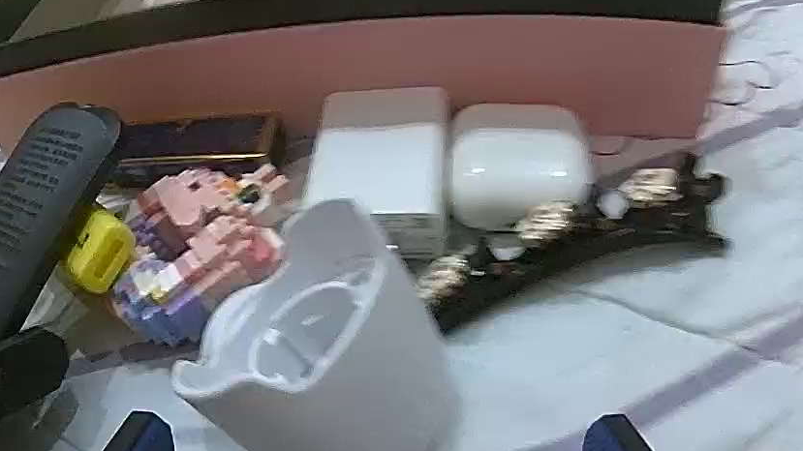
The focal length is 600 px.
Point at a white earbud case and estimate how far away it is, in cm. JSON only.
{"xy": [517, 168], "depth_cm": 16.2}
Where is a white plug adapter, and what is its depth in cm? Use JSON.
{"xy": [328, 367], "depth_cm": 10.5}
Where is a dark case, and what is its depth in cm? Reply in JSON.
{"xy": [202, 139], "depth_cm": 19.6}
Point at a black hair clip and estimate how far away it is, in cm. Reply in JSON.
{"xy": [580, 231], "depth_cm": 14.8}
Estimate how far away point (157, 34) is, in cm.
17.4
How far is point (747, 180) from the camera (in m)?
0.165
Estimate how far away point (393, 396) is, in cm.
11.8
